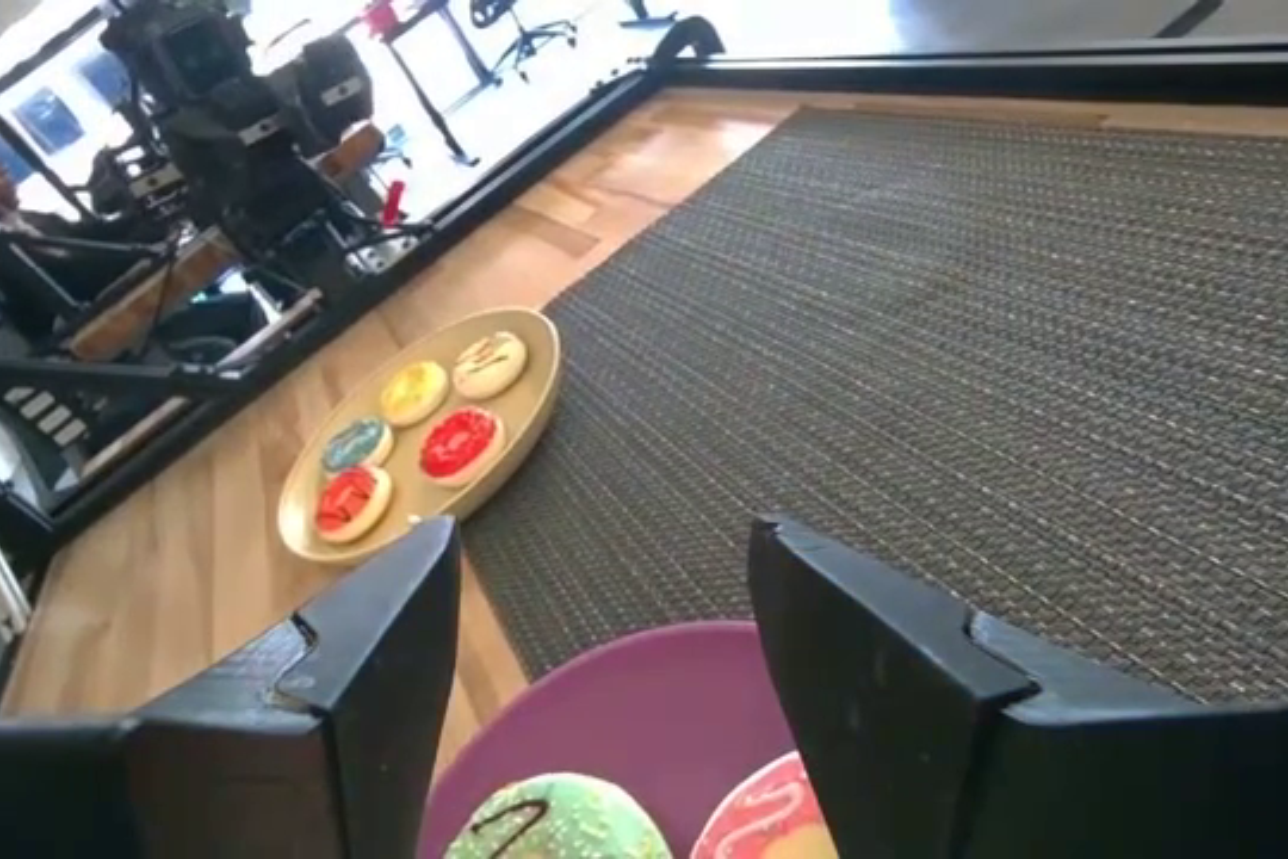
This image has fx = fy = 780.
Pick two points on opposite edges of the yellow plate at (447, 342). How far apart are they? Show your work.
Real size ~ 19.2 cm
Edges: (306, 557), (544, 320)
Size in the image = sqrt((544 - 306)**2 + (557 - 320)**2) = 336 px
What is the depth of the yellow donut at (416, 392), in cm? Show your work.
Real size ~ 4.9 cm
Edges: (386, 420), (440, 366)
Size in the image = sqrt((440 - 386)**2 + (420 - 366)**2) = 76 px
Depth = focal length * real size / size in the image = 780 * 4.9 / 76 = 50.3 cm
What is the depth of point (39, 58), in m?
2.958
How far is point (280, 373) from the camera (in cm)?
72.6
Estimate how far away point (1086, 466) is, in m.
0.245
